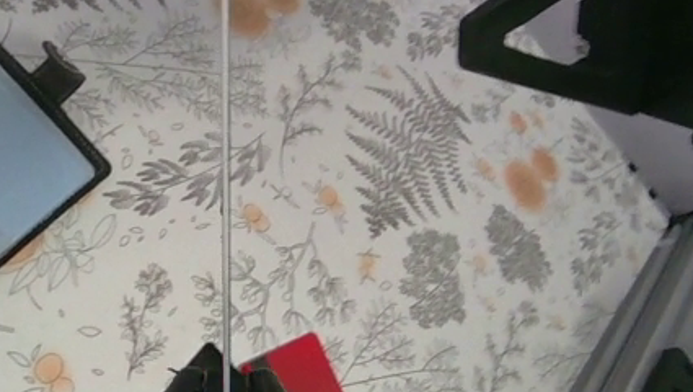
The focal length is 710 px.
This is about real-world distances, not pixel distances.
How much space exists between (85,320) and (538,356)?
303mm

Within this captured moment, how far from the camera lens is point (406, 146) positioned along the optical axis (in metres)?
0.49

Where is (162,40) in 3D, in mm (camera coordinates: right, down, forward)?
(-105, -89, 387)

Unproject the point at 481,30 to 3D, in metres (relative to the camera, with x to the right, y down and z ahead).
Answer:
(0.037, -0.047, 0.207)

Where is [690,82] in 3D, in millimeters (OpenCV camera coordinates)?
(104, -36, 238)

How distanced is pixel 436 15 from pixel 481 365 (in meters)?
0.27

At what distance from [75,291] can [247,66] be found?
18.1 centimetres

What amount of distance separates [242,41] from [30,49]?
0.448 feet

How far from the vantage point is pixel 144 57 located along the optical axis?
0.38 m

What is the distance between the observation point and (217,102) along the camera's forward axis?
15.61 inches

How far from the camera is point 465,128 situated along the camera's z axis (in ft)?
1.76

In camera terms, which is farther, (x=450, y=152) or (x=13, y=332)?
(x=450, y=152)

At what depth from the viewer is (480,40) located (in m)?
0.21

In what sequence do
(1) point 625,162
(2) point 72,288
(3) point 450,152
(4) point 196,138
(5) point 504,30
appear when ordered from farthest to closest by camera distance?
1. (1) point 625,162
2. (3) point 450,152
3. (4) point 196,138
4. (2) point 72,288
5. (5) point 504,30

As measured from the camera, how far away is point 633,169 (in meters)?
0.71

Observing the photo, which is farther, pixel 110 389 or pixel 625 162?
pixel 625 162

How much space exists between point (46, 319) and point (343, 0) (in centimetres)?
31.9

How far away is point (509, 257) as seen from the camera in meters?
0.51

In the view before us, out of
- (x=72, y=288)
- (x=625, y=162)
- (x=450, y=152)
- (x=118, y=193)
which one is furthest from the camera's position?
(x=625, y=162)

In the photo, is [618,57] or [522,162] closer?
[618,57]

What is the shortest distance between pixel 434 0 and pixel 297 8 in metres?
0.15

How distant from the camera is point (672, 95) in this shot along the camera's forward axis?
24.2 centimetres

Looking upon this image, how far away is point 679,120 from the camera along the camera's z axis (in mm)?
242
